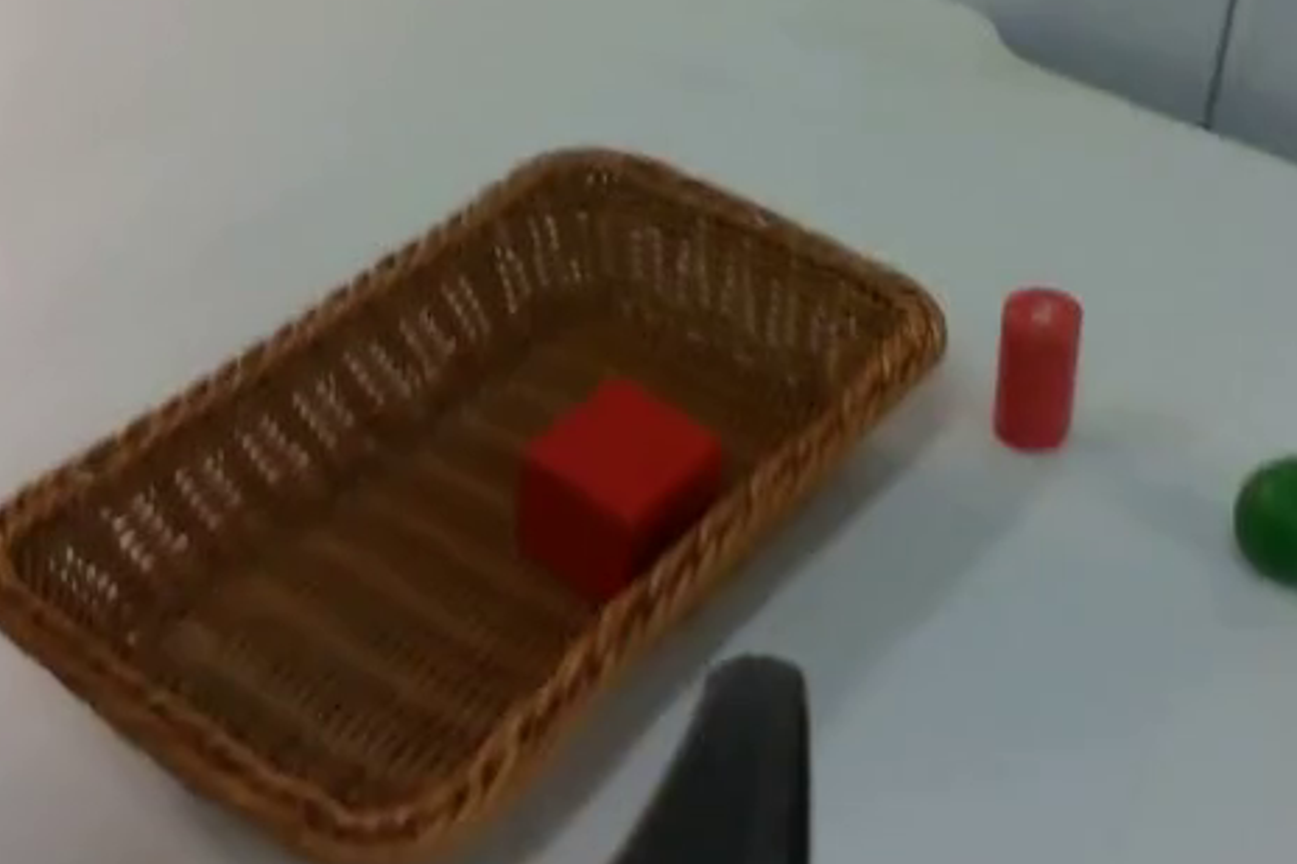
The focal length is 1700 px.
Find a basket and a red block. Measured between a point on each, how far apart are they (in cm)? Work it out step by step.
Basket: at (272, 577), depth ≈ 58.0 cm
Red block: at (624, 471), depth ≈ 54.5 cm
Difference in the image plane ≈ 12.8 cm
Depth difference = 58.0 - 54.5 = 3.5 cm
Distance = √(difference in the image plane² + depth difference²) = √(12.8² + 3.5²) = 13.3 cm
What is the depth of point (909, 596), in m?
0.589
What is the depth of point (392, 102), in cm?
83.8
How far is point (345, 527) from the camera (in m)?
0.598
